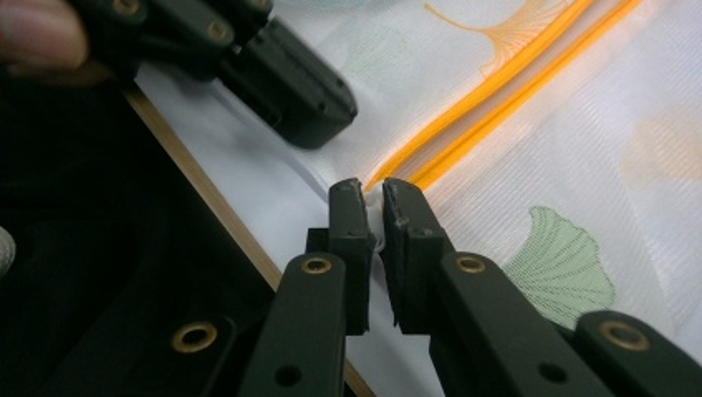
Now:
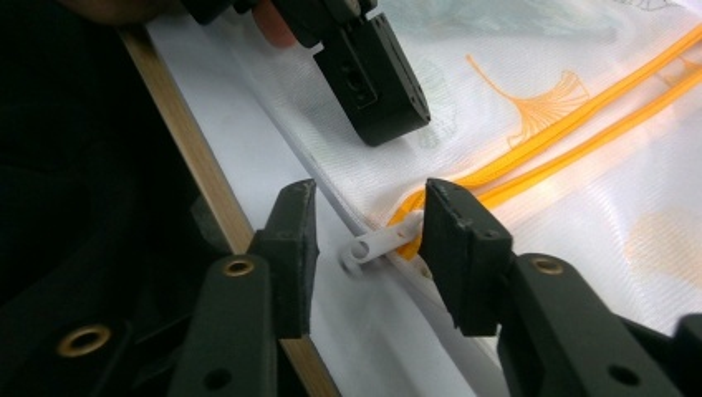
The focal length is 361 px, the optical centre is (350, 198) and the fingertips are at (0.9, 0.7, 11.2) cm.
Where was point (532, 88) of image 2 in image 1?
[503, 11]
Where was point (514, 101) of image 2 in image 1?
[483, 32]
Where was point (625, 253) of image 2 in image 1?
[619, 166]
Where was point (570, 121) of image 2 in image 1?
[549, 34]
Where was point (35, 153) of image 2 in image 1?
[85, 205]
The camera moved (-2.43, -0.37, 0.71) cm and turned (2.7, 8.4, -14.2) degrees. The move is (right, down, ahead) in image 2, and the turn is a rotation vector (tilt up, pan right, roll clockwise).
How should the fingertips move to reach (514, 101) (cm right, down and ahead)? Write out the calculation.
Match in image 1: (483, 32)
Lens distortion: small
With the camera's turn undone = (483, 32) rotated by (-2.7, -8.4, 14.2) degrees = (456, 88)
Parallax in x = 456 - 514 = -58 px
Pixels from centre = 456 - 350 = 106 px
Depth = (focal length * move right - pixels from centre * move ahead) / parallax = (361 * (-2.43) - 106 * 0.71) / (-58) = (-877.23 - 75.26) / (-58) = -952.49 / (-58) = 16.4 cm
Right of the camera = (x - centre x) * depth / focal length = (514 - 350) * 16.4 / 361 = 7.5 cm
Down from the camera = (y - centre y) * depth / focal length = (101 - 198) * 16.4 / 361 = -4.4 cm
From the fingertips = (right, down, depth) - fingertips = (7.5, -4.4, 16.4) - (0.9, 0.7, 11.2) = (6.6, -5.1, 5.2) cm
Between the fingers? no
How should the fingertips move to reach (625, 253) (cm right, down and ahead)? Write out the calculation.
Match in image 1: (619, 166)
Lens distortion: small
With the camera's turn undone = (619, 166) rotated by (-2.7, -8.4, 14.2) degrees = (543, 240)
Parallax in x = 543 - 625 = -82 px
Pixels from centre = 543 - 350 = 193 px
Depth = (focal length * move right - pixels from centre * move ahead) / parallax = (361 * (-2.43) - 193 * 0.71) / (-82) = (-877.23 - 137.03) / (-82) = -1014.26 / (-82) = 12.4 cm
Right of the camera = (x - centre x) * depth / focal length = (625 - 350) * 12.4 / 361 = 9.4 cm
Down from the camera = (y - centre y) * depth / focal length = (253 - 198) * 12.4 / 361 = 1.9 cm
From the fingertips = (right, down, depth) - fingertips = (9.4, 1.9, 12.4) - (0.9, 0.7, 11.2) = (8.5, 1.2, 1.2) cm
Between the fingers? no
